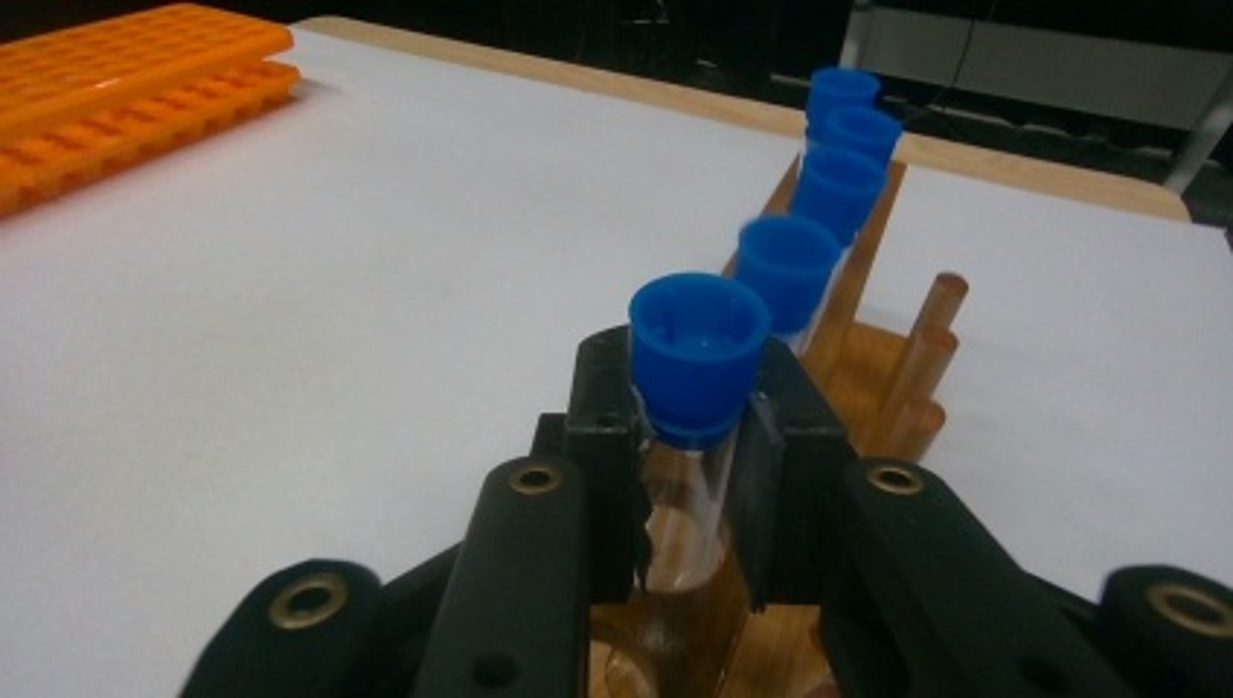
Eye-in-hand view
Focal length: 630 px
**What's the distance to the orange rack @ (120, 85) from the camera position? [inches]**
The orange rack @ (120, 85) appears at a camera distance of 14.2 in.

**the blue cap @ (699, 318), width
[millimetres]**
The span of the blue cap @ (699, 318) from edge to edge is 16 mm.

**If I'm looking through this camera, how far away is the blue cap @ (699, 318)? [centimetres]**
From the lens, the blue cap @ (699, 318) is about 8.4 cm away.

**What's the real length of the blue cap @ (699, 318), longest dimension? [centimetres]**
A ruler laid along the blue cap @ (699, 318) would read about 2.3 cm.

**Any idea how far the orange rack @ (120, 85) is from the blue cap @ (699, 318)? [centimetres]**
A straight line from the orange rack @ (120, 85) to the blue cap @ (699, 318) would be 43.2 cm long.

